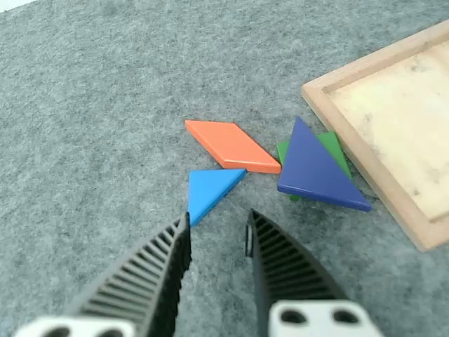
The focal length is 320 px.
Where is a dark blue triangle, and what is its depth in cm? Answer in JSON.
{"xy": [316, 172], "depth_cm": 16.3}
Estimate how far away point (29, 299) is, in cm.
16.3
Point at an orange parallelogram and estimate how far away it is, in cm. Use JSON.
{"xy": [231, 145], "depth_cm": 18.7}
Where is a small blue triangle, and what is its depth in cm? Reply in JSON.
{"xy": [209, 191], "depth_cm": 17.8}
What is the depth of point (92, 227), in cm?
17.8
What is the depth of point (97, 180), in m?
0.19
